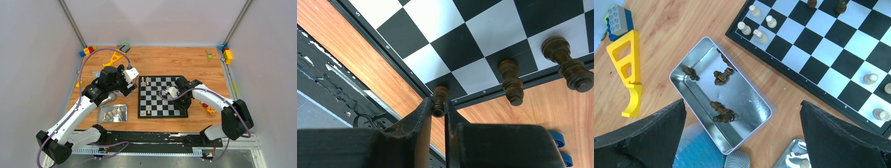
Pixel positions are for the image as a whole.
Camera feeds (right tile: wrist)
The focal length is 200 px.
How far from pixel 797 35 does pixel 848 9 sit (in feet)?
0.281

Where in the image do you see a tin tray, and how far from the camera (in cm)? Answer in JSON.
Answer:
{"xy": [697, 103], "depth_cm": 41.3}

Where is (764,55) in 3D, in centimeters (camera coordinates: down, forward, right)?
(-5.2, 35.7, 3.9)

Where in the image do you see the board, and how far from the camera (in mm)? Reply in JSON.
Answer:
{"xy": [840, 55], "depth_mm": 313}

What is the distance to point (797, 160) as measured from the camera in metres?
0.341

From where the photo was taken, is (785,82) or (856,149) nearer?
(856,149)

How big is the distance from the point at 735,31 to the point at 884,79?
0.257 metres

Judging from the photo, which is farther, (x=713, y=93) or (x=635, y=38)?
(x=635, y=38)

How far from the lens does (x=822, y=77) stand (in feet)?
1.052

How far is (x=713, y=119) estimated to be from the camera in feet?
1.310

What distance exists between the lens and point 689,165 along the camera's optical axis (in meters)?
0.298

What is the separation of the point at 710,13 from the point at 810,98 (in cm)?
26.9

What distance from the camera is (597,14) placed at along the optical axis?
1.684 feet

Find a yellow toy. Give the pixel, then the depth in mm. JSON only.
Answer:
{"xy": [630, 69], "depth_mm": 493}

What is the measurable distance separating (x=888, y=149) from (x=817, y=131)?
5.0cm

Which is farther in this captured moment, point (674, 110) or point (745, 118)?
point (745, 118)

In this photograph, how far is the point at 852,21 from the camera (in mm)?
310

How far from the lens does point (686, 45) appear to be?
1.455ft

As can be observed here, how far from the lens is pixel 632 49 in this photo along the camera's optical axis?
477 mm

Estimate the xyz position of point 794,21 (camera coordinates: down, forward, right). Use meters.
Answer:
(-0.107, 0.342, 0.089)
